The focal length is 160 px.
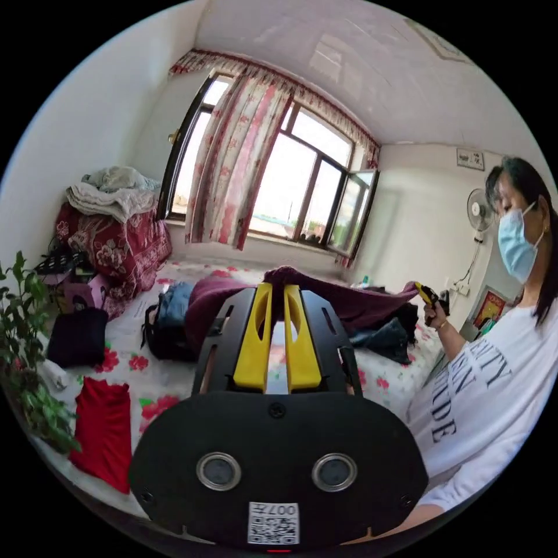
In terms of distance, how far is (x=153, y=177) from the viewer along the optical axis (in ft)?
3.541

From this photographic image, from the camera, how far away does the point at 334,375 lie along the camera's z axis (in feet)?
0.204

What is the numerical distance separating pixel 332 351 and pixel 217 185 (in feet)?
6.007

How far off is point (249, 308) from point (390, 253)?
254.0cm

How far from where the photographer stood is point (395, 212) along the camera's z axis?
6.233ft

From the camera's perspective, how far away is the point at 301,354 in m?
0.072

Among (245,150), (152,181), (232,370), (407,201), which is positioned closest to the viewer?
(232,370)

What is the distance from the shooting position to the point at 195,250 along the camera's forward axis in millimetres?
1627

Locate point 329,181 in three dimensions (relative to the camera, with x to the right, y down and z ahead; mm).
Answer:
(791, -1642, 2264)

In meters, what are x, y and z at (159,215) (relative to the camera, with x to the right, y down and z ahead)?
(-1.018, -0.574, 1.076)

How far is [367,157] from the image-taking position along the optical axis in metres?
1.968

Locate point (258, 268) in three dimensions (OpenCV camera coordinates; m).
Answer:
(-0.255, -0.177, 1.904)

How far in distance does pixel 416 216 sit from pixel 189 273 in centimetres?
277.5

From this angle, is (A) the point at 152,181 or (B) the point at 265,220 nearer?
(A) the point at 152,181

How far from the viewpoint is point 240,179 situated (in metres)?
1.502

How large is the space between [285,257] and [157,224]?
1526 millimetres

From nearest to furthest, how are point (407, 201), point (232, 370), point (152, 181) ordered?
point (232, 370), point (152, 181), point (407, 201)

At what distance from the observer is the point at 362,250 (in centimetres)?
241.5

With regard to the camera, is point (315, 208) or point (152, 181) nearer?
point (152, 181)

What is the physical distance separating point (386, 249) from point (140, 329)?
2751 millimetres

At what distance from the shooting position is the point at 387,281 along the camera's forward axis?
205.4 centimetres

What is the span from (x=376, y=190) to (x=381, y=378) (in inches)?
104.11

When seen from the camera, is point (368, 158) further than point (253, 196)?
Yes
